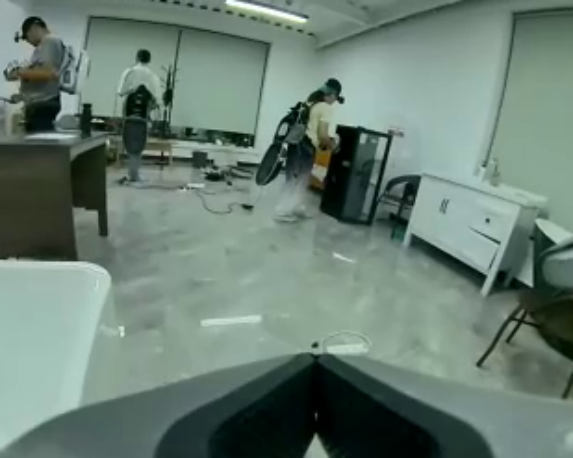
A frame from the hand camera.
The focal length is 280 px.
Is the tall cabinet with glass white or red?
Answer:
Black.
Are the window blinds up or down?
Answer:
The blinds are pulled mostly down.
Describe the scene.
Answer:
Three people wearing gear on their backs are standing around a bright room with a shiny grey floor. There are desks, chairs and cabinets around them, and cables and other items lie on the floor. The dark jaws of a gripper show at the bottom of the view.
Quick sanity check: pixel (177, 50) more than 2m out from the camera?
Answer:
Yep.
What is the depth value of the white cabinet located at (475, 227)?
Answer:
1.86m.
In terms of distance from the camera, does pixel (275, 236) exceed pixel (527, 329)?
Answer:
Yep.
